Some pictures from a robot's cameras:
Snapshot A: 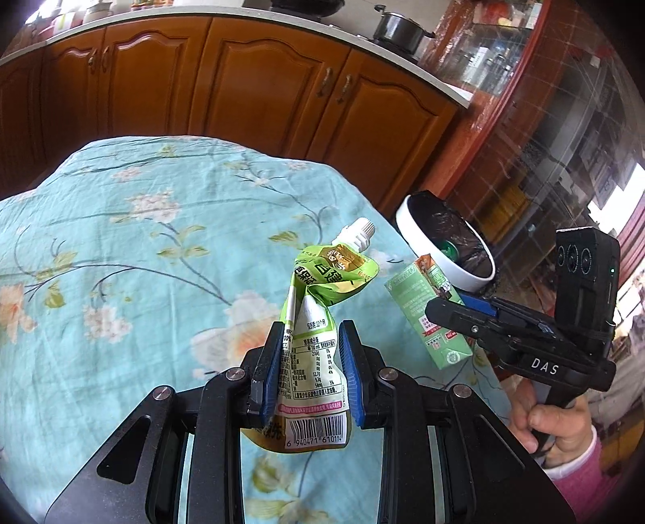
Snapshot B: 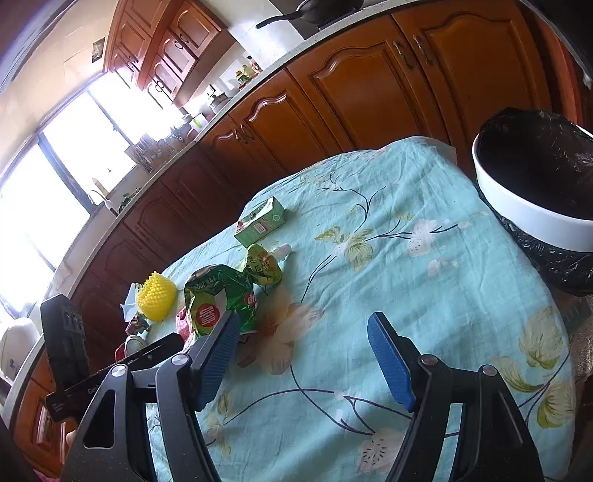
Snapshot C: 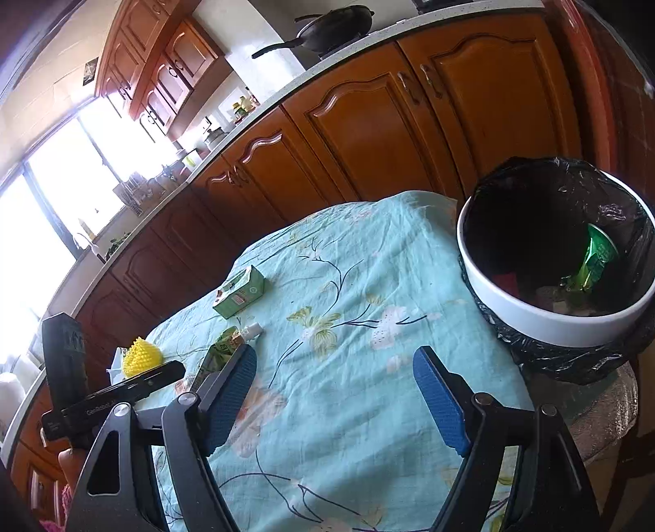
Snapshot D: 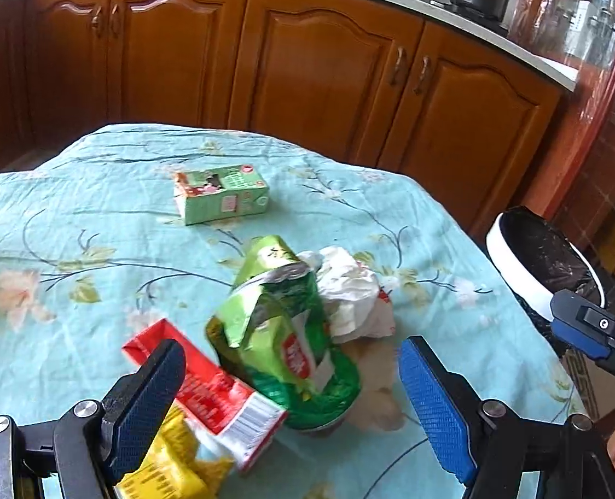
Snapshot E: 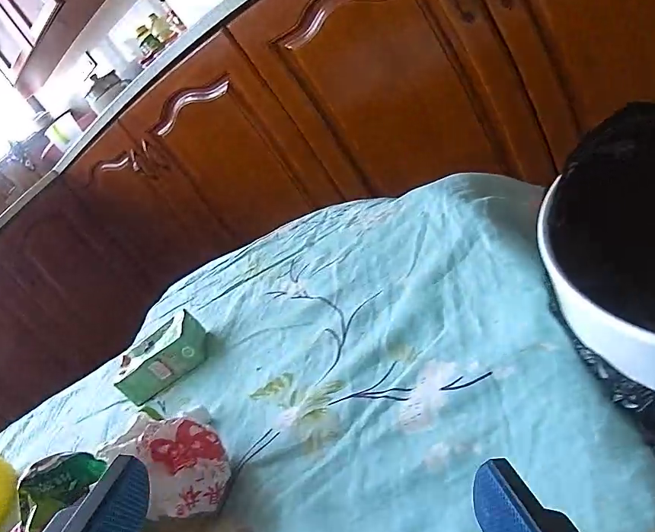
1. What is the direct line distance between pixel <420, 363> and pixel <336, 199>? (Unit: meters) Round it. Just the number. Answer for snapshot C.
0.98
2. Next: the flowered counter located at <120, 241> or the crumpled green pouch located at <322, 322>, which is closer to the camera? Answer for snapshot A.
crumpled green pouch
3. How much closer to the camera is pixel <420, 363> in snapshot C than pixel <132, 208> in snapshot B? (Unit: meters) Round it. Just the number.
0.98
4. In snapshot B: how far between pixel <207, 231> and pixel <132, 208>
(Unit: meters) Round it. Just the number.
0.55
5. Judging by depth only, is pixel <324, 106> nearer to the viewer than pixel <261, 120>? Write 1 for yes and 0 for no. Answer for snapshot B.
1
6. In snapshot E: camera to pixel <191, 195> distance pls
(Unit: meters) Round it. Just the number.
1.25
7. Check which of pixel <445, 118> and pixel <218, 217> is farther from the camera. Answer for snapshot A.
pixel <445, 118>
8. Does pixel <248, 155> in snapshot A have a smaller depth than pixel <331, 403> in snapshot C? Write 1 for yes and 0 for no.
0
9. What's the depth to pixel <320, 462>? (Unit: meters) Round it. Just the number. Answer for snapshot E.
0.22
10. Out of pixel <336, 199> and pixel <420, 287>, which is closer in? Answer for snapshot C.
pixel <420, 287>
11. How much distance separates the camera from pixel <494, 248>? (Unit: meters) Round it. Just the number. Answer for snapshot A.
1.11
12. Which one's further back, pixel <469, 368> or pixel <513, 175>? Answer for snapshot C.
pixel <513, 175>
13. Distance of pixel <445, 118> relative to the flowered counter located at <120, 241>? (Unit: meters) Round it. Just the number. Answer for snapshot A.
1.04
